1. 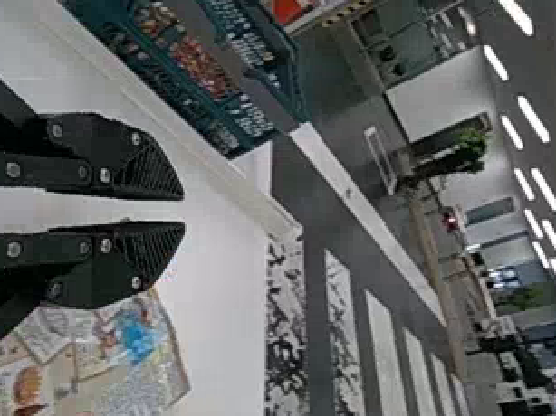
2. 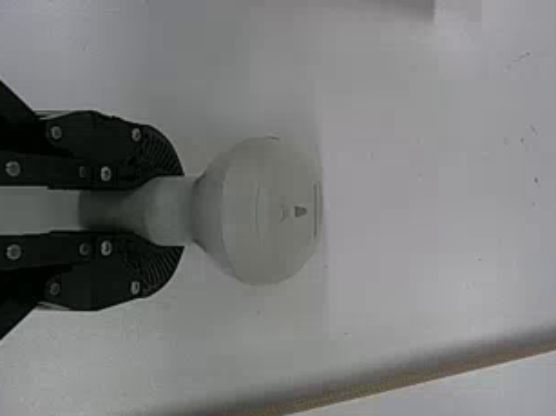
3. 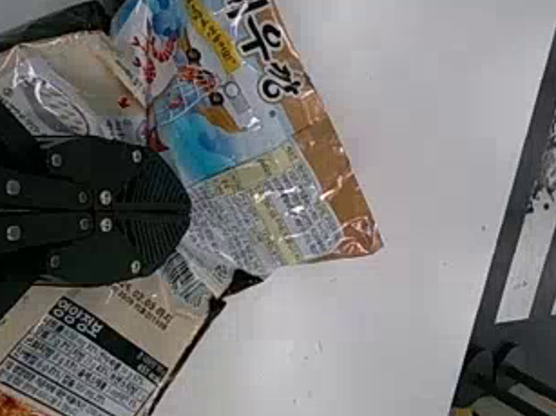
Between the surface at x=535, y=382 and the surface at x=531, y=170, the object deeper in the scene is the surface at x=535, y=382.
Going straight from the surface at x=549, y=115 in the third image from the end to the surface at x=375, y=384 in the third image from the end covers 5.89 metres.
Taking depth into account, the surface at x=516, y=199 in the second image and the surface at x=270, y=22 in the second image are 0.20 metres apart.
